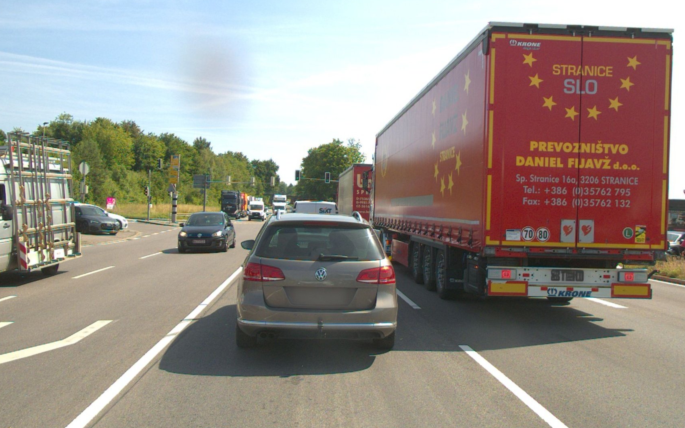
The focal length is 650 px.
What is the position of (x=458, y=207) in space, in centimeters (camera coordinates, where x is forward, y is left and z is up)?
(1054, -187, 11)

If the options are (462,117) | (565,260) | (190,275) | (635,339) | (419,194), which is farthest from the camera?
(190,275)

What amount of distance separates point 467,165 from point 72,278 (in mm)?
9333

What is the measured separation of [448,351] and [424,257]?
21.8 ft

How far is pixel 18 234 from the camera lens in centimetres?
1315

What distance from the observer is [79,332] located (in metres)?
8.14

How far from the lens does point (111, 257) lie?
20567 mm

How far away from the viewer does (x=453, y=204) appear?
427 inches

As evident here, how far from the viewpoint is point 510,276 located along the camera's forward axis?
29.8 ft

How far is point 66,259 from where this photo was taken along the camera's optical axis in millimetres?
14940

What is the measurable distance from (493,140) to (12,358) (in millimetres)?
6315

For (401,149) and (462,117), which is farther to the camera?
(401,149)

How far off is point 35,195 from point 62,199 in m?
1.65

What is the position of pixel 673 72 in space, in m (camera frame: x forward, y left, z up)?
(8.93, -4.51, 1.84)

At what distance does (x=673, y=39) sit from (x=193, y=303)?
797 cm

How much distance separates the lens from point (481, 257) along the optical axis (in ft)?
29.7

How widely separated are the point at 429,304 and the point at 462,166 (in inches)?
90.9

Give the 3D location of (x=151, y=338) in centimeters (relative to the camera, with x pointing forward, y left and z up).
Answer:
(761, 223, -139)

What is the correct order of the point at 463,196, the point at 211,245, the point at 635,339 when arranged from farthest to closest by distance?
the point at 211,245 > the point at 463,196 > the point at 635,339

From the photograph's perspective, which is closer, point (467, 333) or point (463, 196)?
point (467, 333)

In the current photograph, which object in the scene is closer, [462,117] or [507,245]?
[507,245]

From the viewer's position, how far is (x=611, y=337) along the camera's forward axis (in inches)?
332

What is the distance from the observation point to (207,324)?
8.56 m
